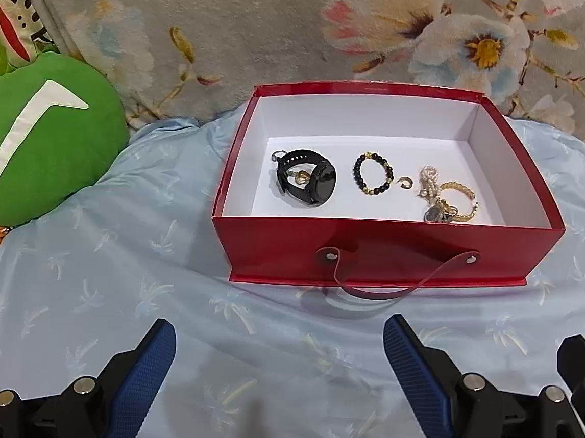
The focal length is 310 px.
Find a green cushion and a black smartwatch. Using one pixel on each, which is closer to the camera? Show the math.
Green cushion: pixel (68, 150), depth ~ 43.1 cm
Black smartwatch: pixel (315, 186), depth ~ 33.8 cm
Compare the depths: 33.8 < 43.1
Closer to the camera: black smartwatch
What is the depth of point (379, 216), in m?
0.34
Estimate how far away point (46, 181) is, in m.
0.41
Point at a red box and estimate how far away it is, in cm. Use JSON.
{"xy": [358, 239], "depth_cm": 24.2}
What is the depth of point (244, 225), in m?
0.25
